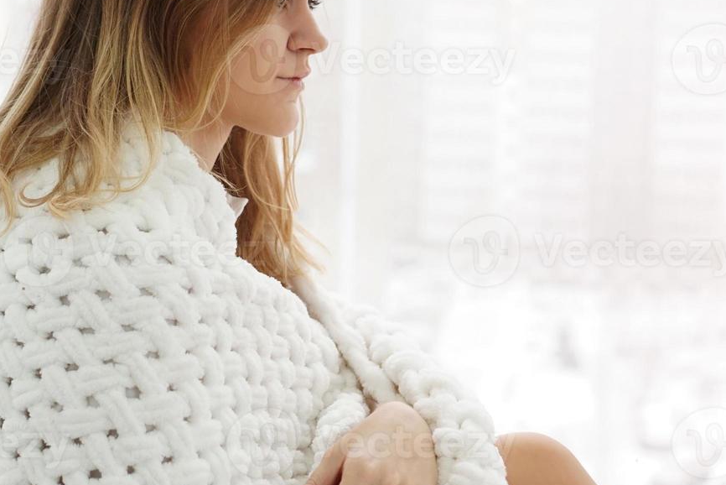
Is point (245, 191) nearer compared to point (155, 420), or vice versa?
point (155, 420)

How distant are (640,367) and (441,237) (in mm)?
345

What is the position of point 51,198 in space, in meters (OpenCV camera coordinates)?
(-0.28, -0.04, 0.81)

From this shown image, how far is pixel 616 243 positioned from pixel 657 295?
97mm

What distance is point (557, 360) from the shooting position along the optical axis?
1375mm

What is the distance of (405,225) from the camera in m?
1.38

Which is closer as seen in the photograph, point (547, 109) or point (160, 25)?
point (160, 25)

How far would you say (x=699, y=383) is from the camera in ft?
4.52

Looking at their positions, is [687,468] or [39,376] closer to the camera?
[39,376]

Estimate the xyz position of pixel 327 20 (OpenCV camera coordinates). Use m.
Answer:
(-0.05, -0.32, 1.33)

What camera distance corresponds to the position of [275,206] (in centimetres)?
121

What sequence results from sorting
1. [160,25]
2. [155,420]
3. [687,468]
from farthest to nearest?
[687,468]
[160,25]
[155,420]

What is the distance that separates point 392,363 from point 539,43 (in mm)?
572

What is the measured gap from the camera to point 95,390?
753 millimetres

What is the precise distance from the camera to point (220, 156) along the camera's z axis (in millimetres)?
1214

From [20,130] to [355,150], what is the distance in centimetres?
57

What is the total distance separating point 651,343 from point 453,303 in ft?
0.95

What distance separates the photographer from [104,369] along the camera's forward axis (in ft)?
2.48

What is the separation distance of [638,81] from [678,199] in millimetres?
179

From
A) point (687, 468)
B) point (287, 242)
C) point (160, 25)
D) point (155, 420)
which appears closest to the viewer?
point (155, 420)

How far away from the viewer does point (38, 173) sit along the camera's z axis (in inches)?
33.6

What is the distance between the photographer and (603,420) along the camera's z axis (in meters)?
1.37

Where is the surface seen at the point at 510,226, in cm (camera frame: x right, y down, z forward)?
(21, -2, 137)
